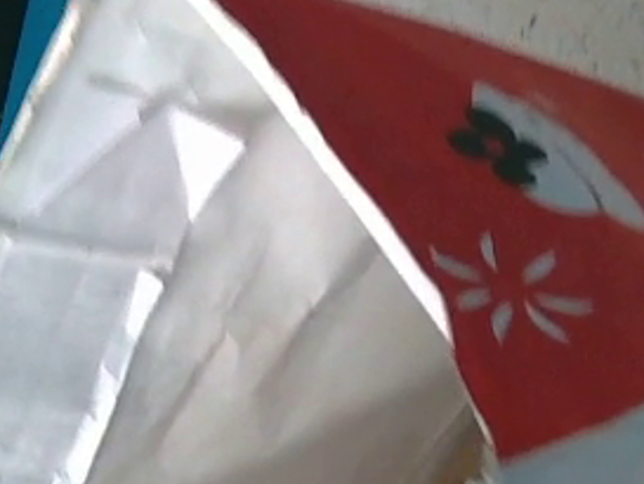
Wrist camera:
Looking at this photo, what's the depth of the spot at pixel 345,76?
approx. 5.7 in

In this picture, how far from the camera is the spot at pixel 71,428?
approx. 9.2 in

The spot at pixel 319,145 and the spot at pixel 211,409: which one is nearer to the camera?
the spot at pixel 319,145

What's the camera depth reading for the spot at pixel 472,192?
approx. 5.5 in

